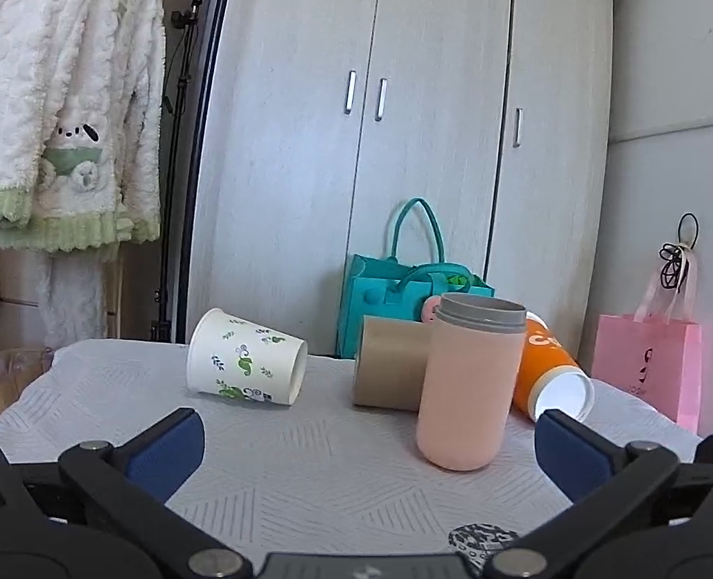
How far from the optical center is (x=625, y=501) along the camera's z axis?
0.07 metres

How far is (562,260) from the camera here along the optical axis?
128.3 cm

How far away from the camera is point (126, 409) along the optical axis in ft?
1.12

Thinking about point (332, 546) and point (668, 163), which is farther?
point (668, 163)

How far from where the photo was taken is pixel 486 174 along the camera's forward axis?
118.6cm

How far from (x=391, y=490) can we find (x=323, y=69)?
0.97 meters

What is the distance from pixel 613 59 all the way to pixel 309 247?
1.03 m

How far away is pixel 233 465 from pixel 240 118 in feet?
2.90

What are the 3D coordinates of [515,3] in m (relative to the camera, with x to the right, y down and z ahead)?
(0.402, -0.729, 1.127)

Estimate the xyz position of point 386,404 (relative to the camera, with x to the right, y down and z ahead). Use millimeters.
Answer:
(25, 93, 413)

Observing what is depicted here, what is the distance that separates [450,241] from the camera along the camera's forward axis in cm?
119.1

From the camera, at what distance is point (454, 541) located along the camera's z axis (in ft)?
0.79

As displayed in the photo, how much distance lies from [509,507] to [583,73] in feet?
4.18

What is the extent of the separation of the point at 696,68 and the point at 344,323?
100.7 cm

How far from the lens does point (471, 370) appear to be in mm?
311

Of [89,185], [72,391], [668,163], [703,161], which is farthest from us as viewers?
[668,163]

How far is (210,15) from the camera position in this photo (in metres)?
1.02

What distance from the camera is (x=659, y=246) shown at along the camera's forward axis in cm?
107.9

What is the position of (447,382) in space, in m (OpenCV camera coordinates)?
(0.057, 0.058, 0.319)

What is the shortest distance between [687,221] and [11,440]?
1233 millimetres

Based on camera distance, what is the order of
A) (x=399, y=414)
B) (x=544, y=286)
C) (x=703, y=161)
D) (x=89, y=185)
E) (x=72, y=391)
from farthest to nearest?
1. (x=544, y=286)
2. (x=703, y=161)
3. (x=89, y=185)
4. (x=399, y=414)
5. (x=72, y=391)

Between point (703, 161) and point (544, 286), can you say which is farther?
point (544, 286)

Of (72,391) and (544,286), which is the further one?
(544,286)
